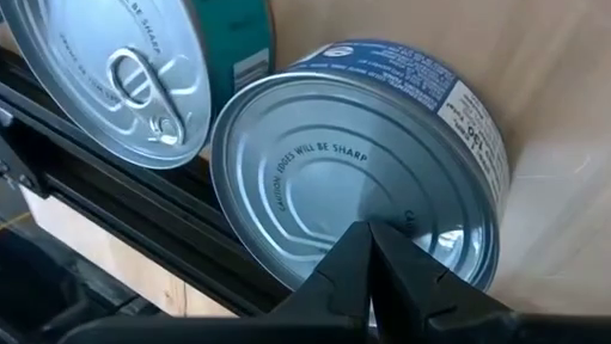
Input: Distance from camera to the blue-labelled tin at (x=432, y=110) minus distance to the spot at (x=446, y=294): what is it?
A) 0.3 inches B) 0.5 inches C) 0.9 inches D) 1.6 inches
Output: C) 0.9 inches
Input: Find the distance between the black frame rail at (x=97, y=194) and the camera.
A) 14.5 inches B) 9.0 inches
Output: B) 9.0 inches
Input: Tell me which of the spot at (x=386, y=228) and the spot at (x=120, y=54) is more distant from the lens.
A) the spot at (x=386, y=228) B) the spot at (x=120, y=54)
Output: B) the spot at (x=120, y=54)
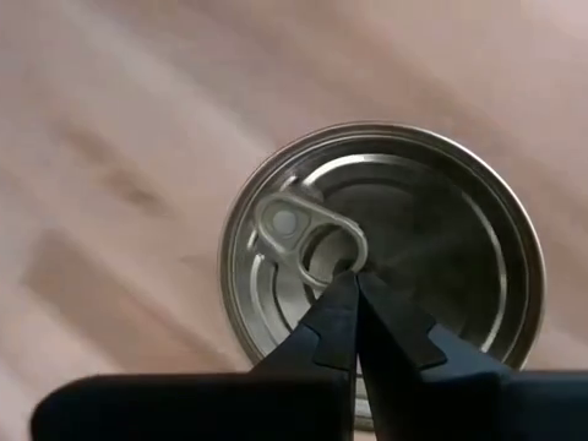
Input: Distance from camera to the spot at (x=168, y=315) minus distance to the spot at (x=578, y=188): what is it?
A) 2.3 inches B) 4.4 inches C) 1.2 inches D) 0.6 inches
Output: A) 2.3 inches
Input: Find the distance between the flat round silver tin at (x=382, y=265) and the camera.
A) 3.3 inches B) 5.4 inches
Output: B) 5.4 inches
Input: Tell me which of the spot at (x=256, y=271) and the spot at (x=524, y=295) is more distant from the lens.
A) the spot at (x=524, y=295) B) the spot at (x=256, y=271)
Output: B) the spot at (x=256, y=271)
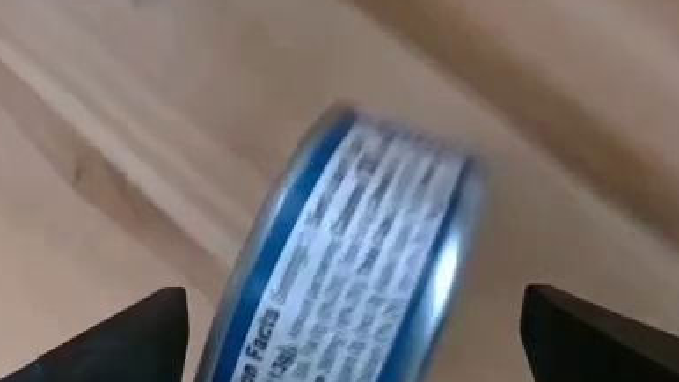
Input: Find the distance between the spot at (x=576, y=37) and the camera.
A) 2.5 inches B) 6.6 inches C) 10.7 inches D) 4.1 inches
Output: B) 6.6 inches
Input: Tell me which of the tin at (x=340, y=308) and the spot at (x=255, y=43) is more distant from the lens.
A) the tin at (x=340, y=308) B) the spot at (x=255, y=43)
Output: B) the spot at (x=255, y=43)
